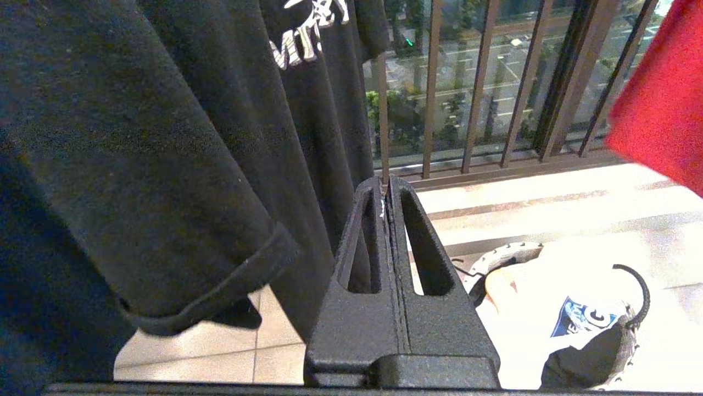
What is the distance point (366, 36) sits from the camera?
0.493m

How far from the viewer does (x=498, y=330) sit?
77.9 cm
